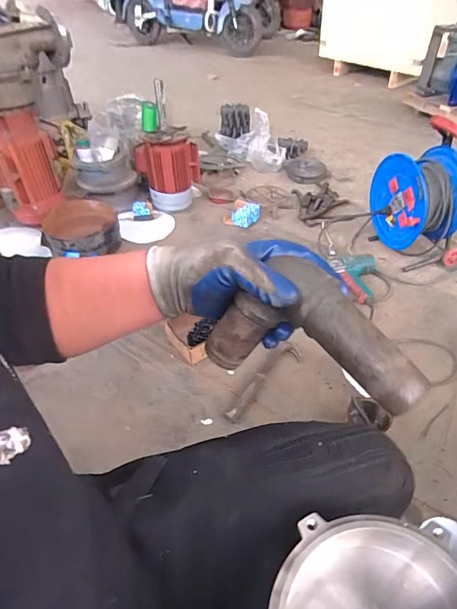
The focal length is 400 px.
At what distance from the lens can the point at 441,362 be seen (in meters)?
1.076

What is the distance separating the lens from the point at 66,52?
1505 mm

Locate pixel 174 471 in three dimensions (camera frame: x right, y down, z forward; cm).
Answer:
(-6.1, 19.2, 43.9)

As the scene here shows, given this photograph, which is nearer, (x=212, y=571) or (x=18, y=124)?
(x=212, y=571)

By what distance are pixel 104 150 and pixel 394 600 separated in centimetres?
170.5

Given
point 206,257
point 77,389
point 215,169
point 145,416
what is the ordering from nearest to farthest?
1. point 206,257
2. point 145,416
3. point 77,389
4. point 215,169

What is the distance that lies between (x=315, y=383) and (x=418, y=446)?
0.306m

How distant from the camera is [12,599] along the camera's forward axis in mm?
248

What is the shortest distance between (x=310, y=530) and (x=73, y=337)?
313 mm

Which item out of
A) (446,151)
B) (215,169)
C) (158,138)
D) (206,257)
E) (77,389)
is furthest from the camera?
(215,169)

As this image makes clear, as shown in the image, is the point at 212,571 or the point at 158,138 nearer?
the point at 212,571

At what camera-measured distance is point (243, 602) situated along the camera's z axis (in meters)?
0.364

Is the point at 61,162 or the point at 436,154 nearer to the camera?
the point at 436,154

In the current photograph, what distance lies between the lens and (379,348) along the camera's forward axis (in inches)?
13.01

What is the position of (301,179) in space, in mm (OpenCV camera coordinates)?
(343, -550, 1976)

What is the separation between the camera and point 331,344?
0.345 meters

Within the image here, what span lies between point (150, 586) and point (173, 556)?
3.5cm

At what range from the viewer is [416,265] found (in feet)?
4.824

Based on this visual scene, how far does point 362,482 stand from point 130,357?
0.851 metres

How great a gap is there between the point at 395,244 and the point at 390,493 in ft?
3.891

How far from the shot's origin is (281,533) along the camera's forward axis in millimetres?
399

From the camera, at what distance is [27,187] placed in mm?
1609

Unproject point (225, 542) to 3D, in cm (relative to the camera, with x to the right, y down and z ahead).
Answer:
(-0.4, 25.7, 39.6)
